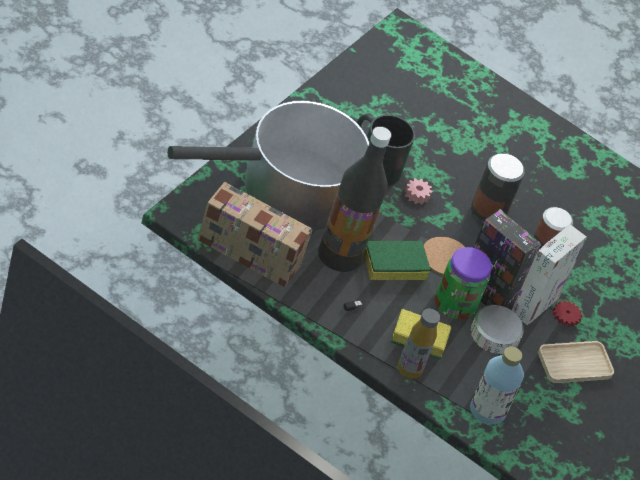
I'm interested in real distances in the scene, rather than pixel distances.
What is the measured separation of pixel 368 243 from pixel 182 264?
0.853 m

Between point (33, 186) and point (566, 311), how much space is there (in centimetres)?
130.5

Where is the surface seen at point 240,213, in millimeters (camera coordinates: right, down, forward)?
(-132, -44, 3933)

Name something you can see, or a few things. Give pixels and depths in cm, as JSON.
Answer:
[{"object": "box", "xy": [548, 274], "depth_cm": 394.7}]

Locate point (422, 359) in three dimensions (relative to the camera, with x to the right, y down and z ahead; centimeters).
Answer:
(16.7, 19.5, 387.1)

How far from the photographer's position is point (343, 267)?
4.020m

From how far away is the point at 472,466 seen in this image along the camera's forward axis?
15.213 ft

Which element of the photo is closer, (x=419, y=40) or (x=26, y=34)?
(x=419, y=40)

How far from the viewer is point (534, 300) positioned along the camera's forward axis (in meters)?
3.999

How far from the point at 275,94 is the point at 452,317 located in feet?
4.344

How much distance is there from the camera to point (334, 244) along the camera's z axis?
3.988m

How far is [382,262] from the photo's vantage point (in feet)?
13.205

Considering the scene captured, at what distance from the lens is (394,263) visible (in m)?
4.029

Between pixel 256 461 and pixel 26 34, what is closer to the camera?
pixel 256 461

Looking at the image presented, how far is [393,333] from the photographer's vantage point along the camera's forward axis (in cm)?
394.7

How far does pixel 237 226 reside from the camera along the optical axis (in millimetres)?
3937

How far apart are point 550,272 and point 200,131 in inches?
52.66

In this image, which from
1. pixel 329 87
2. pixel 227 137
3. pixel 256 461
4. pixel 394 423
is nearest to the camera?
pixel 256 461
